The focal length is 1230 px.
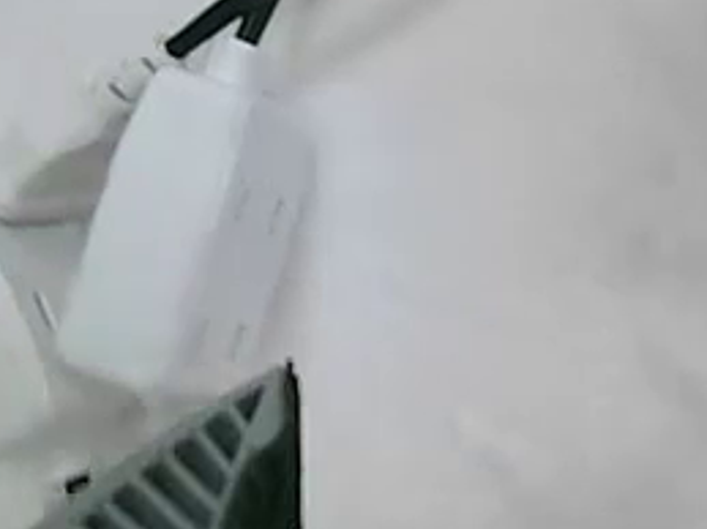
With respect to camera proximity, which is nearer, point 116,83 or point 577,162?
point 577,162

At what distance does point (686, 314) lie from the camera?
0.184m

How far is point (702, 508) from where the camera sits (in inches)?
7.28

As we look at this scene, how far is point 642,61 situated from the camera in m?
0.185

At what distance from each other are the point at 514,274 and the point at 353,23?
1.97 inches

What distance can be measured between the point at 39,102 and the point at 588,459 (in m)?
0.119

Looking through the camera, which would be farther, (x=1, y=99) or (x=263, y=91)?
(x=1, y=99)

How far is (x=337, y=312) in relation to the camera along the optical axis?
0.208 meters

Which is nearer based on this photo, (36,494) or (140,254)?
(140,254)

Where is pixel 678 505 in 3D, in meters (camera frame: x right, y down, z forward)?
(0.049, 0.036, 0.186)

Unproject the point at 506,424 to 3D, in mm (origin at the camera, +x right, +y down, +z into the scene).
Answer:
(24, 25, 197)

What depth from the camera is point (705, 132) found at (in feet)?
0.597

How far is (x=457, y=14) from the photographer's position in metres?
0.197

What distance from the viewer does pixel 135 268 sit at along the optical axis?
0.201 m

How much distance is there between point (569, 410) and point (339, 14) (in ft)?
0.247

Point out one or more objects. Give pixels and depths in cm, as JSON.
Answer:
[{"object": "white socket", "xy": [186, 238], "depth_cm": 19.8}]

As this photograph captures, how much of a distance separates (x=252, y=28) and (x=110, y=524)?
0.125 metres

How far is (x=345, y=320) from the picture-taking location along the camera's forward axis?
0.208m
